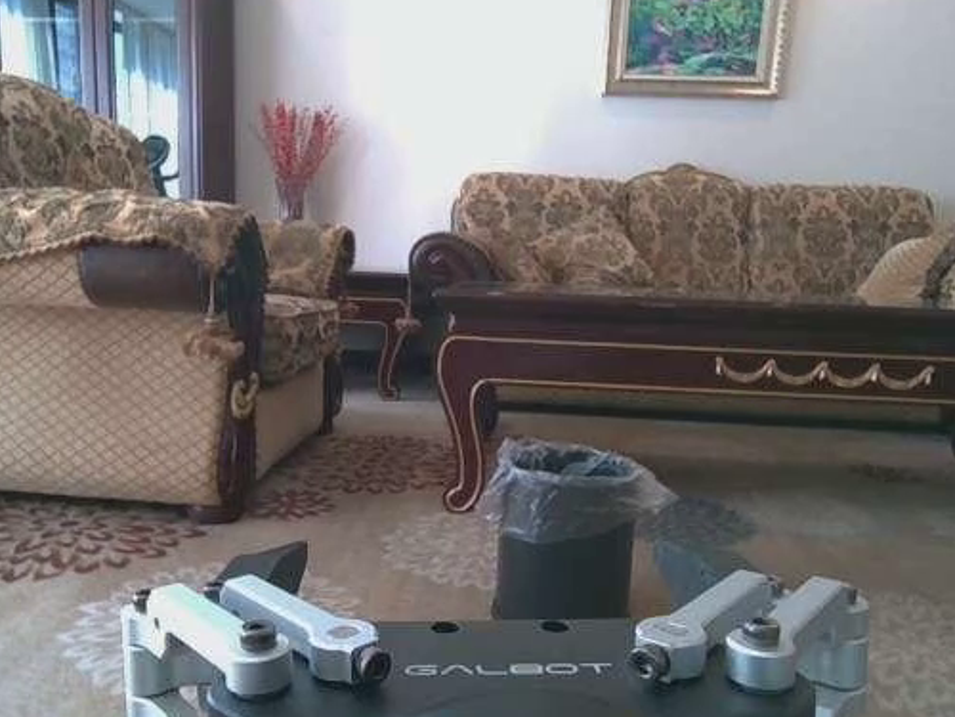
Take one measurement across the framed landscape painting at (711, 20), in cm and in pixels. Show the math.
Real size ~ 77.7 cm
Edges: (609, 19), (786, 22)
Size in the image = sqrt((786 - 609)**2 + (22 - 19)**2) = 177 px
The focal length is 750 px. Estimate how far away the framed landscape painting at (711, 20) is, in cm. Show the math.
Distance = focal length * real size / size in the image = 750 * 77.7 / 177 = 329.2 cm
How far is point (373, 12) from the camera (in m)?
3.473
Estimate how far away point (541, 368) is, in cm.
162.7
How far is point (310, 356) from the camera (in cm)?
189.8
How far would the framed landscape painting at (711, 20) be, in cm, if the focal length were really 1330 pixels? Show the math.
Distance = focal length * real size / size in the image = 1330 * 77.7 / 177 = 583.8 cm
